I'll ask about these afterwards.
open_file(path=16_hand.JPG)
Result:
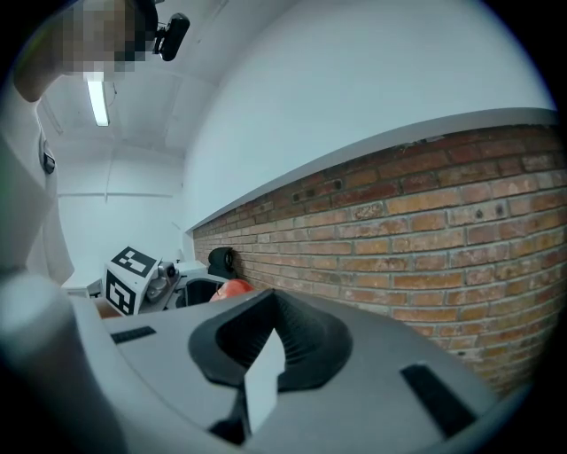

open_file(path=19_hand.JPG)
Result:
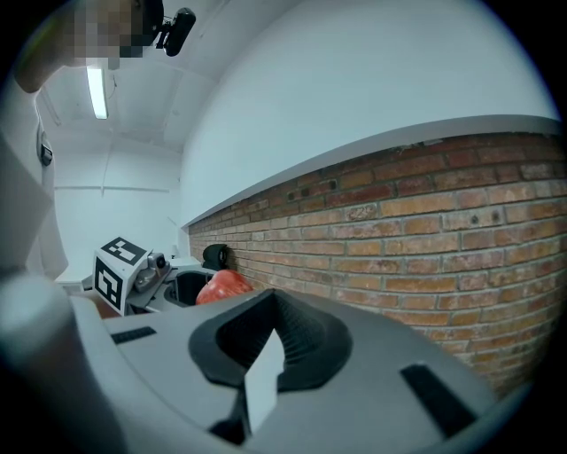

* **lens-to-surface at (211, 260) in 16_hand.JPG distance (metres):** 0.988
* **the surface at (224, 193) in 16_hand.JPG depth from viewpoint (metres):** 0.767
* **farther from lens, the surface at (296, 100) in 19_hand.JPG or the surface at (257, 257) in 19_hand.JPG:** surface at (257, 257) in 19_hand.JPG
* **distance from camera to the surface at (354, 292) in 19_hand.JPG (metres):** 0.398
